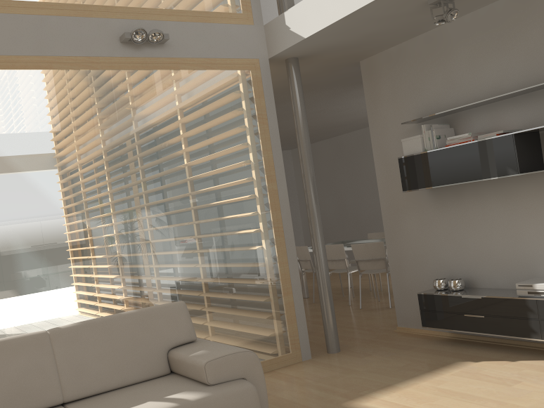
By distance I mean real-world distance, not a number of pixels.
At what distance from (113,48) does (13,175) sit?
1246 millimetres

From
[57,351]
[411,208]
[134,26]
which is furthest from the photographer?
[411,208]

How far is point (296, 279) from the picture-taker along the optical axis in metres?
5.52

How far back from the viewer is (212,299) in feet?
16.7

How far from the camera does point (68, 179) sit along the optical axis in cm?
457

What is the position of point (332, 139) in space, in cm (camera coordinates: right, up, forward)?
(125, 133, 1282)

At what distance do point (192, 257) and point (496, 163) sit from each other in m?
2.45

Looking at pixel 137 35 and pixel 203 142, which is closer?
pixel 137 35

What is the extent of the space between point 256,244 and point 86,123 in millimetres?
1698

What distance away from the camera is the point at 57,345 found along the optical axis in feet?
11.9

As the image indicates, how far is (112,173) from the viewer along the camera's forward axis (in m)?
4.74

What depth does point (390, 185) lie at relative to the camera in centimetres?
602

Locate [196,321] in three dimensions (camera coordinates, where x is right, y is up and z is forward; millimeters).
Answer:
(-605, -947, 4988)

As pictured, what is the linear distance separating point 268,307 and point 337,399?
1.26 m

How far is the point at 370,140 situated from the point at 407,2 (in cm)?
740

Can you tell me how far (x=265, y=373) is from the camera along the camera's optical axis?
523 cm

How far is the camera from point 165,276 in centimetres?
489

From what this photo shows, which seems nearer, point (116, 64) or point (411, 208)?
point (116, 64)

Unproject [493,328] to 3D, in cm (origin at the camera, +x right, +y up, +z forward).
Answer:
(171, -96, 478)

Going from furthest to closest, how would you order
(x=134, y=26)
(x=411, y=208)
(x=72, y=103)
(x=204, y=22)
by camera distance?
(x=411, y=208), (x=204, y=22), (x=134, y=26), (x=72, y=103)

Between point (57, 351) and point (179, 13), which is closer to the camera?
point (57, 351)

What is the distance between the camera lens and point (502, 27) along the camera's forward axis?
15.7 ft

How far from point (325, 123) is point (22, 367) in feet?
25.2
